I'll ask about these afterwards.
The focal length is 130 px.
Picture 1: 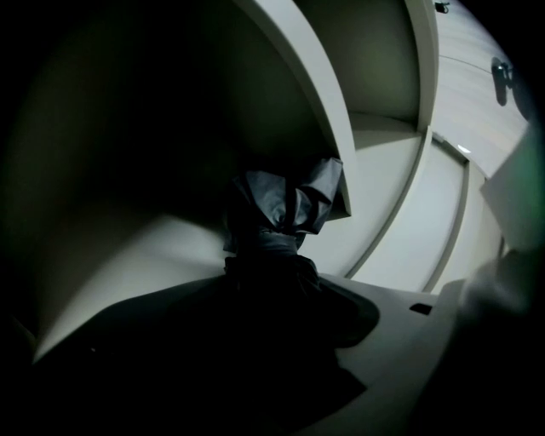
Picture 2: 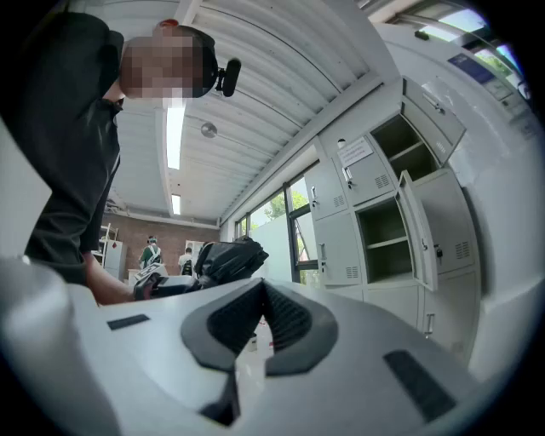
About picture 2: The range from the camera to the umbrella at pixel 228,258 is 23.1 centimetres.
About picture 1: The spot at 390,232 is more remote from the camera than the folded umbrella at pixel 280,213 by 2.1 centimetres.
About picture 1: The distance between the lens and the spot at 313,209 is 11.6 centimetres.
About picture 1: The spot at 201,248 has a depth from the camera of 21.7 centimetres.
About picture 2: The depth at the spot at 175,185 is 279.3 centimetres.
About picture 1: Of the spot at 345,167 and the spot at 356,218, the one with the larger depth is the spot at 356,218.
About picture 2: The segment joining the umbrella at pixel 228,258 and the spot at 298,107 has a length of 201.5 centimetres.
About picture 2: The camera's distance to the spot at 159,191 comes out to 278.5 centimetres.
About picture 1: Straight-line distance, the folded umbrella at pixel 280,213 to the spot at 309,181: 3.8 centimetres.
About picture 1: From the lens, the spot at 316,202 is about 11.4 centimetres away.
